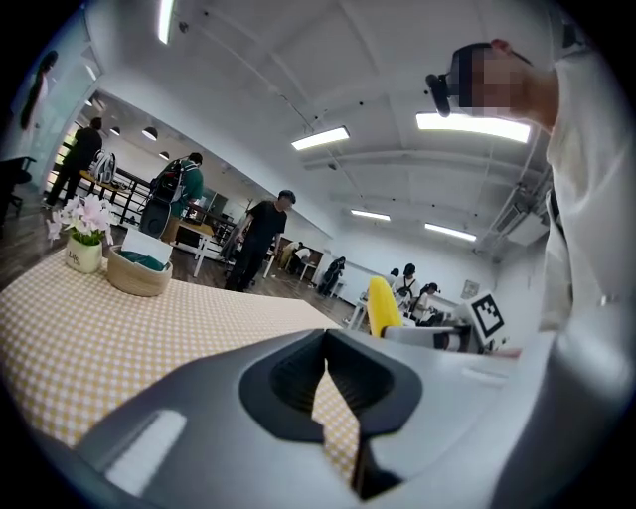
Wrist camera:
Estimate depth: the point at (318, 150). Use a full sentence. As far as I can tell, the point at (318, 150) is 3.36 m from the camera.
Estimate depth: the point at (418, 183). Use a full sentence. As far as I can tell, the point at (418, 183) is 2.82 m from the camera.
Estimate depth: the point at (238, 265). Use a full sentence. As far as I can tell, the point at (238, 265) is 2.00 m from the camera.
